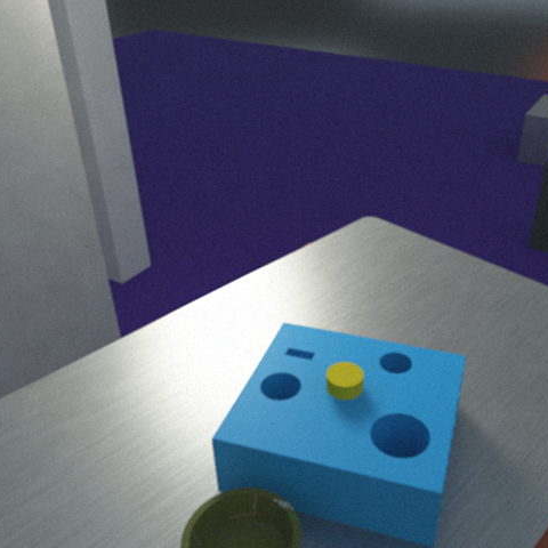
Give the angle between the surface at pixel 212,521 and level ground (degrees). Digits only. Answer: 76
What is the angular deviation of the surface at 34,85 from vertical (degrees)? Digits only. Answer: 0
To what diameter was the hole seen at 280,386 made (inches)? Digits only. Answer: 1
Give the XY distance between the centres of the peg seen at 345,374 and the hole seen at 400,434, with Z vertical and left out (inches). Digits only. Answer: 2
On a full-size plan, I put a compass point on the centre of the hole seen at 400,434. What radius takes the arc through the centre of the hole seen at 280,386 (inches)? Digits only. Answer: 3
